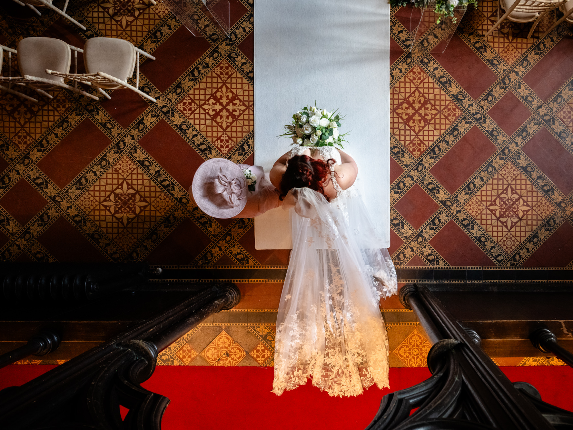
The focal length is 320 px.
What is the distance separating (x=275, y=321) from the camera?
3.47 meters

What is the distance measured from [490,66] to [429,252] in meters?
2.12

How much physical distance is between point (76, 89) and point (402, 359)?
14.2 ft

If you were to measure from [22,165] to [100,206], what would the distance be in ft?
3.16

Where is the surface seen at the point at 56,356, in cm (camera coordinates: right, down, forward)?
(-153, 95, 222)

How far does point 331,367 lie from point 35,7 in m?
4.71

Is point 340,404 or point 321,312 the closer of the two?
point 321,312

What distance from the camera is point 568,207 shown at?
11.1ft

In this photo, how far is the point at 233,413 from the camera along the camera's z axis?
3249mm

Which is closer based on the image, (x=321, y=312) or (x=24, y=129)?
(x=321, y=312)

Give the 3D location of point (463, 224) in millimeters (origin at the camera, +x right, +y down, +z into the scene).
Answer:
(1926, 105, 3455)

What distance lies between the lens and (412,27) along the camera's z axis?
342cm

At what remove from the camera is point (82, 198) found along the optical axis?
3.62 metres

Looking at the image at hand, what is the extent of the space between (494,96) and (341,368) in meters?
3.19

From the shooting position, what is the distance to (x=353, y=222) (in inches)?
106

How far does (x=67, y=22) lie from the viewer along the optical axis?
11.8ft

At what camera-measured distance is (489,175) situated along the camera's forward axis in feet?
11.3

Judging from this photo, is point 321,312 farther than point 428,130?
No

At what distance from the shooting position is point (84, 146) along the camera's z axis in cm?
362

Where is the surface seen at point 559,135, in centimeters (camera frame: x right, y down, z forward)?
(295, -86, 339)

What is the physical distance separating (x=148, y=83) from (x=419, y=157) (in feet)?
10.0
